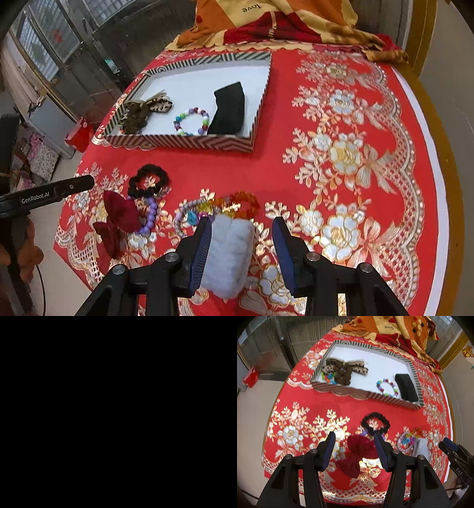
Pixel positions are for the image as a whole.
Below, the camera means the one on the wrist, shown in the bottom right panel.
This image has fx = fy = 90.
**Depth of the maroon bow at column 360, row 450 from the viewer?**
That's 7in.

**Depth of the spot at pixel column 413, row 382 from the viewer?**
That's 11in.

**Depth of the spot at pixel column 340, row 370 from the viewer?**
That's 9in.

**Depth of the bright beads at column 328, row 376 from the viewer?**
That's 9in.

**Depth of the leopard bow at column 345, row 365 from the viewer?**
That's 9in.

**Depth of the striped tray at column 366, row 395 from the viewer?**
That's 9in.

